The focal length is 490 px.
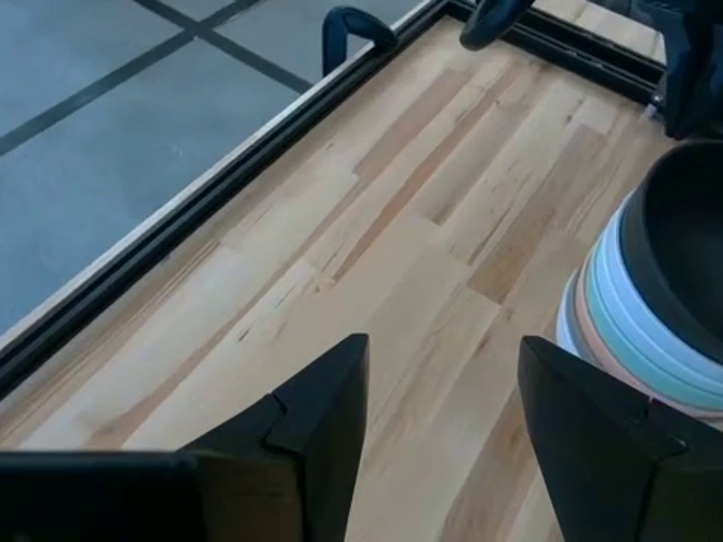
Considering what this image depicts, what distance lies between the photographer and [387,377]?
0.403 metres

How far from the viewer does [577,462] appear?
2.97 inches

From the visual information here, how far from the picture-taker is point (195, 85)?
1924 mm

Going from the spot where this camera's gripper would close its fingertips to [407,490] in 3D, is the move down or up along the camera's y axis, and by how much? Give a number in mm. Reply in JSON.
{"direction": "down", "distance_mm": 142}

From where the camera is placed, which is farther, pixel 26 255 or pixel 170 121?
pixel 170 121

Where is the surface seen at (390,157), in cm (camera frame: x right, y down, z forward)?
(3.3, -12.5, 53.6)

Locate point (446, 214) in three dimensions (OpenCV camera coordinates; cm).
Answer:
(8.8, -5.8, 49.7)

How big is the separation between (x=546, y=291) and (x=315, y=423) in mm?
426

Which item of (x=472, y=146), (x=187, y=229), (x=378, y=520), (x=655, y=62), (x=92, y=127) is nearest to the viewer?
(x=378, y=520)

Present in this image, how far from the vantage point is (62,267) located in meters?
1.474

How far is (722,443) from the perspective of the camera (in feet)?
0.189

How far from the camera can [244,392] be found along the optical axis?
39.4 centimetres

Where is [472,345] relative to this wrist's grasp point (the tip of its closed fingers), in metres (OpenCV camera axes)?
(0.077, 0.045, 0.312)

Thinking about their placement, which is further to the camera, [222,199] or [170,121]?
[170,121]

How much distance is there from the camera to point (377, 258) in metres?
0.465

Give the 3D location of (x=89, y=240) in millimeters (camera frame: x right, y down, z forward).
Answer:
(-803, -91, 1527)

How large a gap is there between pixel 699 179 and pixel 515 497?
0.260 meters

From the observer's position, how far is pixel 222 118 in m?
1.833

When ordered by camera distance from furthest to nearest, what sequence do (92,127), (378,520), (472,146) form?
(92,127) > (472,146) > (378,520)

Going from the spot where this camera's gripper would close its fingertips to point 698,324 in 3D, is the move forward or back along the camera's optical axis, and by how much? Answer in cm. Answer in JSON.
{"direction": "forward", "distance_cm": 12.6}

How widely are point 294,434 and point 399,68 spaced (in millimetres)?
625

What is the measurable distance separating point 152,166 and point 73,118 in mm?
379

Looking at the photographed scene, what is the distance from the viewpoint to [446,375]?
40.4 centimetres

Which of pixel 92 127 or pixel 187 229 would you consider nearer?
pixel 187 229

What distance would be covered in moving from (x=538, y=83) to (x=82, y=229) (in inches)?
55.87

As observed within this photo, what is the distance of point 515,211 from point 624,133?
8.28 inches

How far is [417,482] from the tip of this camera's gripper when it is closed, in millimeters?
288
